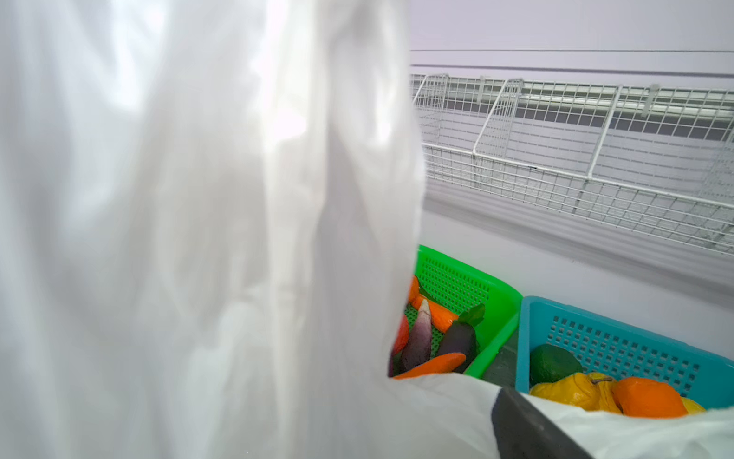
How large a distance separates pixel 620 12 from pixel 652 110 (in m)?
0.118

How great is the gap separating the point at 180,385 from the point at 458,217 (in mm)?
539

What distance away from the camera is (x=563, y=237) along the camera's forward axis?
512mm

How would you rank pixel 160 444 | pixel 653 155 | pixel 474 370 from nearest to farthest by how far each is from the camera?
pixel 160 444
pixel 474 370
pixel 653 155

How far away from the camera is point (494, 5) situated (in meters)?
0.474

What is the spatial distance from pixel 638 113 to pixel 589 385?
1.041 feet

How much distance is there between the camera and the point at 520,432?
0.084 meters

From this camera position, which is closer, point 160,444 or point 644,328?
point 160,444

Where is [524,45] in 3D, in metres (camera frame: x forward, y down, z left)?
(0.464, -0.245, -0.221)

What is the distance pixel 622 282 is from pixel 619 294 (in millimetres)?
19

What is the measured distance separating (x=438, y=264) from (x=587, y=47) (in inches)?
14.55

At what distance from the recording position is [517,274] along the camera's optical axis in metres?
0.563

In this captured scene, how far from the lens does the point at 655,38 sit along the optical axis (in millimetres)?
391

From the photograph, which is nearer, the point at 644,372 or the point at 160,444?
the point at 160,444

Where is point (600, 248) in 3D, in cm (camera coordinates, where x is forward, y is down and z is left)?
(48.9, 2.6, -33.9)

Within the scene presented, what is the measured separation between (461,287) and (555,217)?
185 mm

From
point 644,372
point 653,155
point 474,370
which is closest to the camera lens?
point 474,370

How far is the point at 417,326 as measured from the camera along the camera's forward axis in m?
0.516

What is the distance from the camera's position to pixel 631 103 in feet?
1.335

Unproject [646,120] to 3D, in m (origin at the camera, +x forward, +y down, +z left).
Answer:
(0.407, -0.123, -0.336)

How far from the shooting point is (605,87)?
0.419 m

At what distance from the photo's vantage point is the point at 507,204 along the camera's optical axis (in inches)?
21.52

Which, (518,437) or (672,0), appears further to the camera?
(672,0)
